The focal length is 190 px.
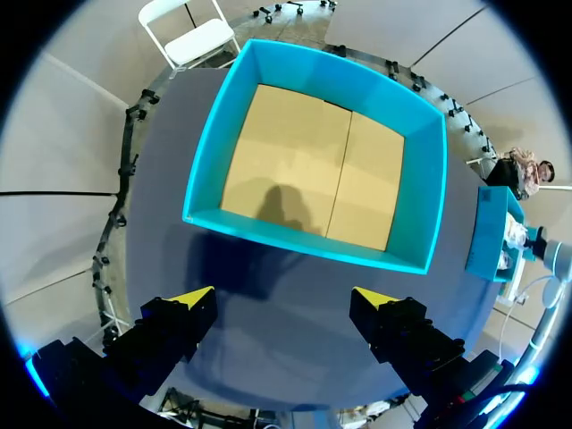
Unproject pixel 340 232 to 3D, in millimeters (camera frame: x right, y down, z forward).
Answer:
(112, 28, 364)

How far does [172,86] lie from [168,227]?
0.35 m

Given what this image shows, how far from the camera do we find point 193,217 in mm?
210

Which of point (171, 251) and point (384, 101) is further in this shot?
point (171, 251)

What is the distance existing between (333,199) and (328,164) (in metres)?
0.07

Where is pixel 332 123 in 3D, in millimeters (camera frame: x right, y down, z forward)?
(100, -195, 345)

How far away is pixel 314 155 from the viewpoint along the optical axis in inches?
13.76

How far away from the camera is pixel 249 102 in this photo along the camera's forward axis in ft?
1.06

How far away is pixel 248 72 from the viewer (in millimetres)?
247

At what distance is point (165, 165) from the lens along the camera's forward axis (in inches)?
13.23

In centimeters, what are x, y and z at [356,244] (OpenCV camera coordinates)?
(14.8, 5.3, 36.8)

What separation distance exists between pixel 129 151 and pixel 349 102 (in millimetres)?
1537

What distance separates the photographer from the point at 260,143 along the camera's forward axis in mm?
341

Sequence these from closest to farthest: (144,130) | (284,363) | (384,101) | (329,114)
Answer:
(384,101) → (329,114) → (284,363) → (144,130)

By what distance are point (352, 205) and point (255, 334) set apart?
1.175ft

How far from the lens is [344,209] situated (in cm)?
36.1

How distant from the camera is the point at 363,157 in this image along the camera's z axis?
354 millimetres

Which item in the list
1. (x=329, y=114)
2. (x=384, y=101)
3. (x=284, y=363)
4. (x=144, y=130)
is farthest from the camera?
(x=144, y=130)

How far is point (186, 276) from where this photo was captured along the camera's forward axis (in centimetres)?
35.5

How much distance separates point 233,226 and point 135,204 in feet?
1.00

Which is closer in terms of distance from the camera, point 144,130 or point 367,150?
point 367,150

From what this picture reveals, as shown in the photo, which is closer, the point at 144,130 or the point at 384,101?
the point at 384,101

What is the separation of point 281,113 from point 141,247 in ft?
1.40
